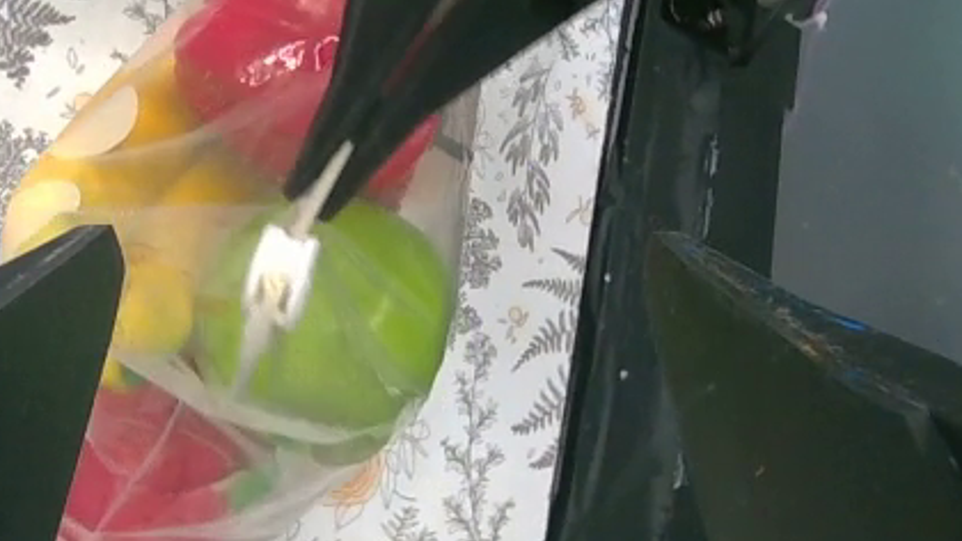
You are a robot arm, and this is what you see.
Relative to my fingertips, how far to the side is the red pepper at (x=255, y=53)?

Maybe 4 cm to the left.

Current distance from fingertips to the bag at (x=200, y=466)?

Estimated at 12 cm.

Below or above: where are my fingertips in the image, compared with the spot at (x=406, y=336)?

The fingertips appear above the spot at (x=406, y=336) in the image.

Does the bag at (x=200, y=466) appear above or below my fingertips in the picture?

The bag at (x=200, y=466) appears below the fingertips in the picture.

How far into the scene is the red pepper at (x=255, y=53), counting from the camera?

Its depth is about 25 cm.

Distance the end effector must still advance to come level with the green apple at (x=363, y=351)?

Approx. 2 cm.

